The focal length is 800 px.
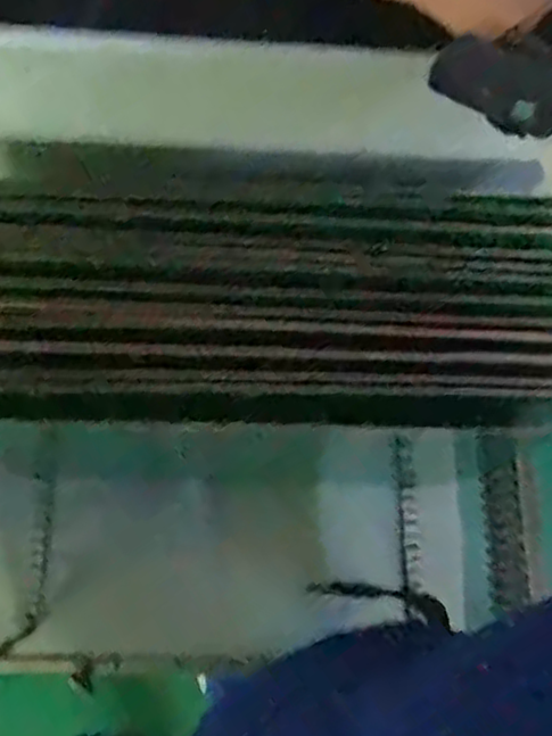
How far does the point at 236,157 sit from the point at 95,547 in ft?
1.777

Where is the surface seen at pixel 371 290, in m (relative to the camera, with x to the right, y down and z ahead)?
(0.073, -0.060, 0.620)

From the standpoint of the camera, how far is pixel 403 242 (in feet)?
2.072

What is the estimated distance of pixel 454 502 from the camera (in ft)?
3.147

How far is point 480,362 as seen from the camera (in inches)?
24.22

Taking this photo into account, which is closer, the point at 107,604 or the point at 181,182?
the point at 181,182

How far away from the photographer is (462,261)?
0.634m

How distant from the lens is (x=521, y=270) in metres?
0.631

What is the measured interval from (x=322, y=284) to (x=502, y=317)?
13.8cm

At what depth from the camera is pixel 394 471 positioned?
988 millimetres

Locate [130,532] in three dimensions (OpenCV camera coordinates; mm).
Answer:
(-176, 199, 956)

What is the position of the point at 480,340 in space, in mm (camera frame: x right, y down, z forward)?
(153, -21, 617)

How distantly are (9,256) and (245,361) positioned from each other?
0.197 metres

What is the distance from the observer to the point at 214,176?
2.007 feet

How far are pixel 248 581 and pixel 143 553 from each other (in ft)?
0.426

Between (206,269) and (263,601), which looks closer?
(206,269)

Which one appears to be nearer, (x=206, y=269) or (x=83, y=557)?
(x=206, y=269)

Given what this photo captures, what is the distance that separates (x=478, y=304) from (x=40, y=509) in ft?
1.874

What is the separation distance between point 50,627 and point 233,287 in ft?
1.768

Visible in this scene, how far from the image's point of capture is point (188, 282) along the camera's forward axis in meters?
0.604

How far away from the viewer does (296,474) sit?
0.970 metres
